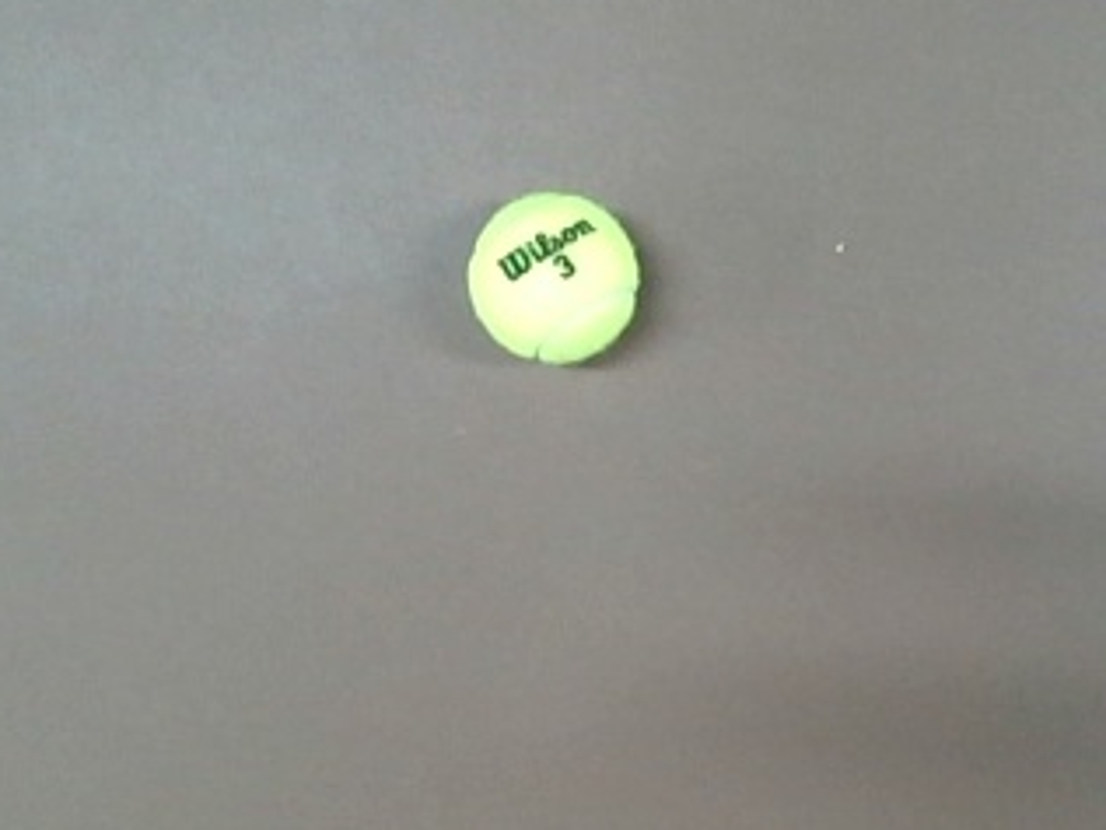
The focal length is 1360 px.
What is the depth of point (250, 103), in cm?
57.5
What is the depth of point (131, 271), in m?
0.586
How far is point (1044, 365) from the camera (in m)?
0.598
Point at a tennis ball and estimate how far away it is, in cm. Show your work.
Location: (558, 264)
Opposite edges: (470, 278), (638, 278)
Size in pixels = 638 - 470 = 168 px
Actual size ~ 6.7 cm
Depth = focal length * actual size / size in pixels = 1360 * 6.7 / 168 = 54.2 cm
